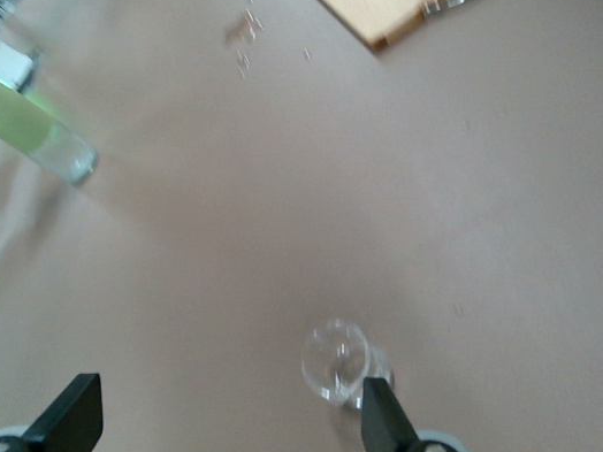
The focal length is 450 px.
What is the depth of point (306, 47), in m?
0.567
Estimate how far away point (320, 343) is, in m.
0.364
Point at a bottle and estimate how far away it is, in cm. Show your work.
Pixel: (2, 112)
Edges: (0, 137), (26, 98)
Size in the image = √((26 - 0)² + (137 - 98)²) = 47 px
Physical size ≈ 6.6 cm
Depth = focal length · physical size / size in the image = 450 · 6.6 / 47 = 63.2 cm
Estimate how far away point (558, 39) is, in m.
0.383
